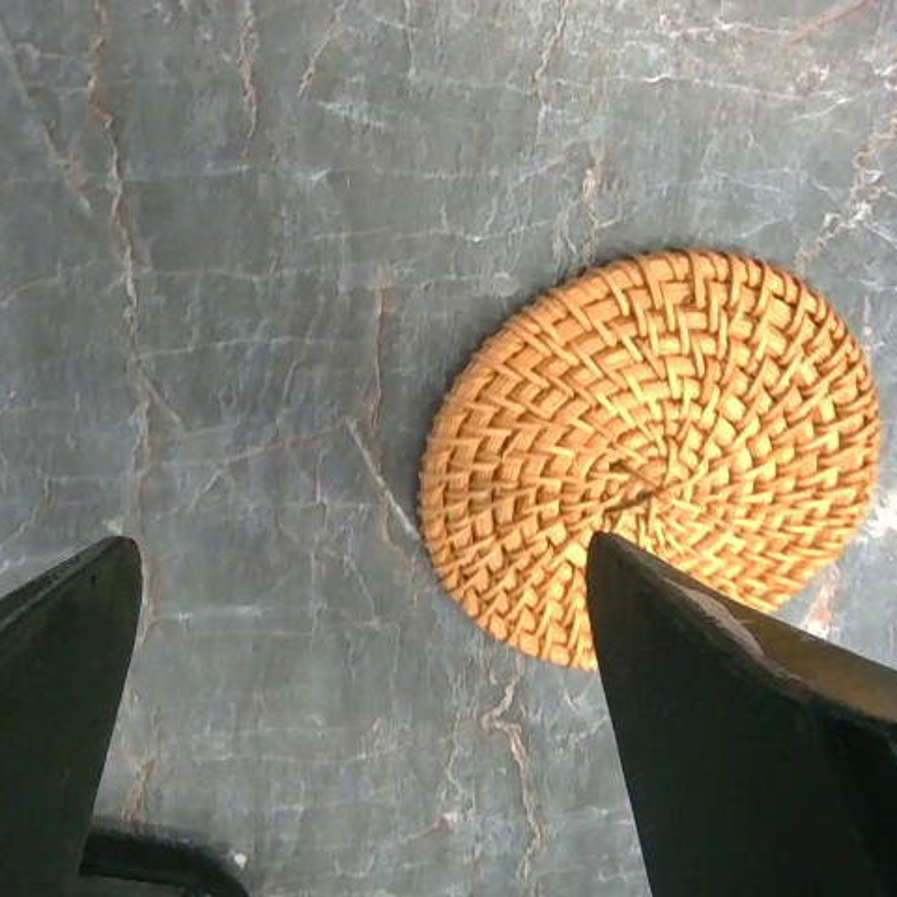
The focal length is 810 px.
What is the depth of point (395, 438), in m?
0.172
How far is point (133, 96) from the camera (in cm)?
14.2
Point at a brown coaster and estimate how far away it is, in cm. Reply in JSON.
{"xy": [656, 419], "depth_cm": 16.7}
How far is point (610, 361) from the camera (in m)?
0.161
